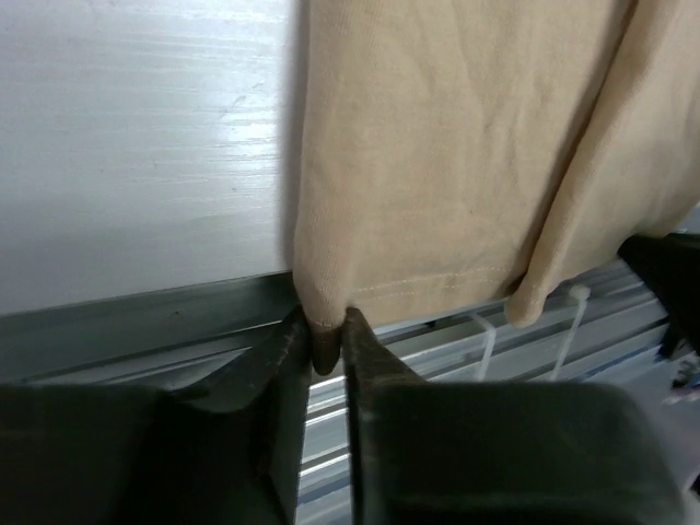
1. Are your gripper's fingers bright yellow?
No, they're black.
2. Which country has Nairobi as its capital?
Kenya
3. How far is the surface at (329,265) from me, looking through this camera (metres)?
0.12
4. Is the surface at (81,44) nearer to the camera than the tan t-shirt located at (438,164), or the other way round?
surface at (81,44)
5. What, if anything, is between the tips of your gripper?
The edge of a piece of tan fabric is between the gripper tips.
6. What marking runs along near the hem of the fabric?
A line of stitching
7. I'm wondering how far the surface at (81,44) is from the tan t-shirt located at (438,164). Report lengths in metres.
0.09
